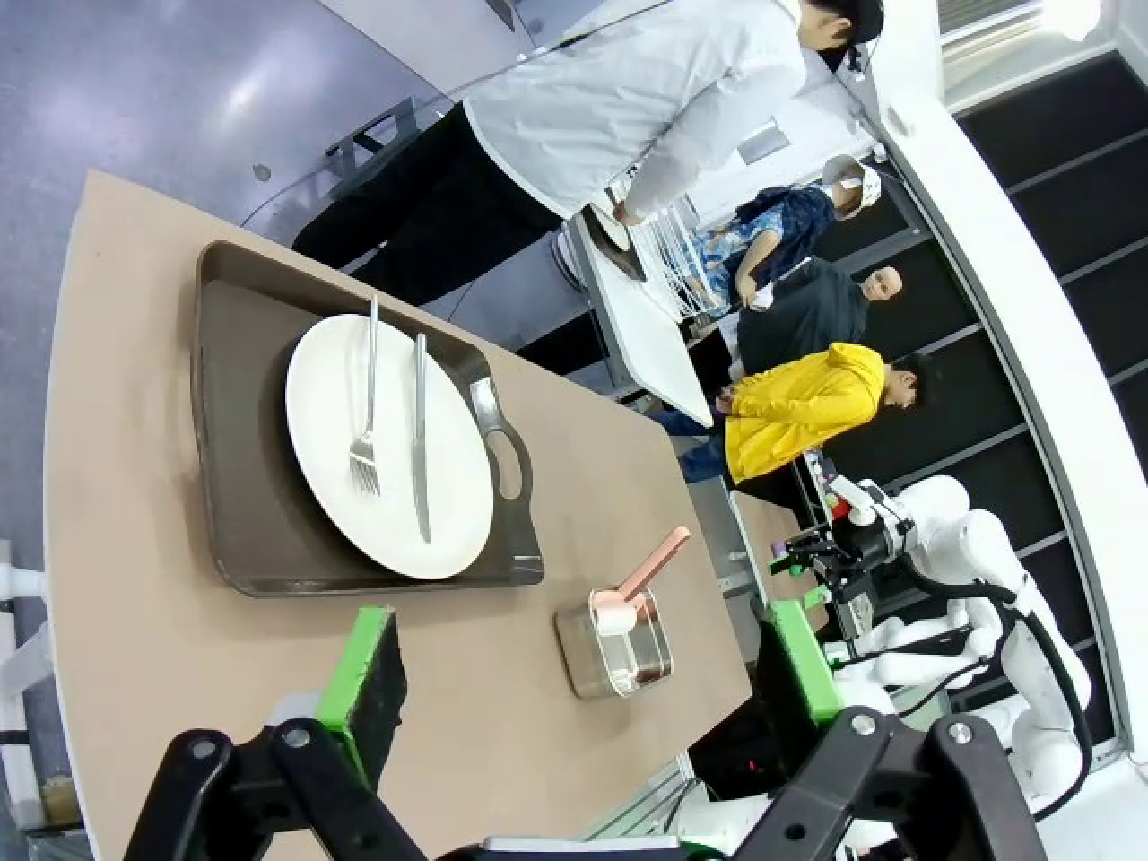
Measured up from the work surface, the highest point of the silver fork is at 2.0cm.
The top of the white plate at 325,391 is 2.7cm above the work surface.
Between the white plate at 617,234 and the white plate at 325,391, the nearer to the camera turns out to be the white plate at 325,391.
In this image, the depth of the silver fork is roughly 53.0cm.
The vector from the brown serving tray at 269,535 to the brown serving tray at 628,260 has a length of 137.1cm.
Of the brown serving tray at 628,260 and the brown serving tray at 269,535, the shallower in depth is the brown serving tray at 269,535.
